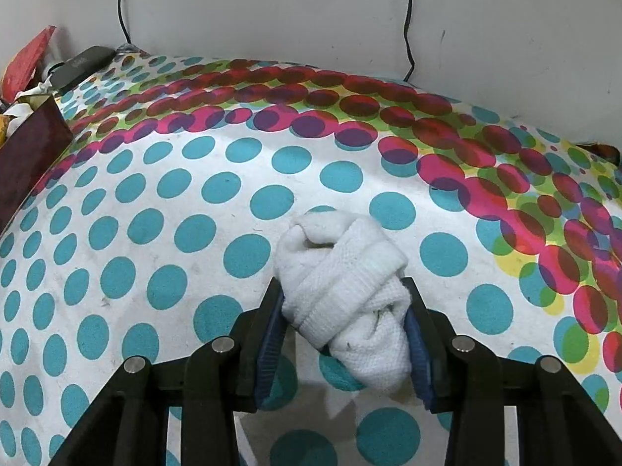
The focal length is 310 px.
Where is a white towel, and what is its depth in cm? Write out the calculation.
Pixel: (337, 265)
Endpoints: (283, 307), (409, 298)
Size in pixels = √((409 − 283)² + (307 − 298)²) = 126 px
Actual size ≈ 4.1 cm
Distance = focal length × actual size / size in pixels = 310 × 4.1 / 126 = 10.1 cm
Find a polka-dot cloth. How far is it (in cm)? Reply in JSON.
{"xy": [141, 245], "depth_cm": 13.9}
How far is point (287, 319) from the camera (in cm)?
9.7
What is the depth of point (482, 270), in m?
0.13
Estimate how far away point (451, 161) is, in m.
0.18
